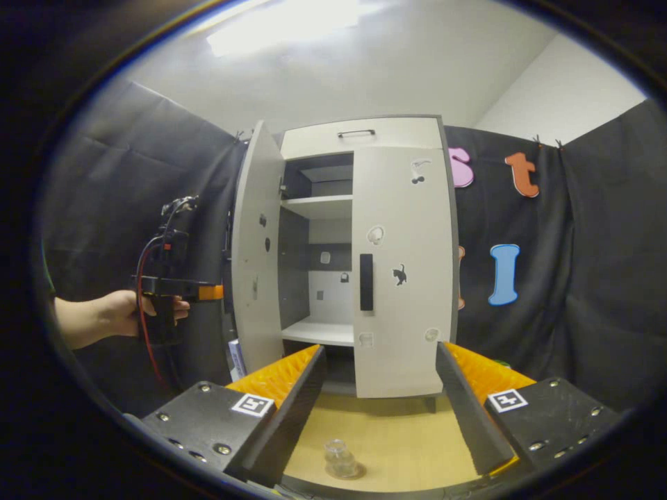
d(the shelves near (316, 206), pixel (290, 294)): 13 inches.
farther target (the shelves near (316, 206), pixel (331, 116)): Pixel (331, 116).
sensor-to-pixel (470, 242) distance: 32 inches.
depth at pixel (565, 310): 25 inches.
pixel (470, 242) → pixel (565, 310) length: 29 inches.
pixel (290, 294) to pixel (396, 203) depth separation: 6 inches.
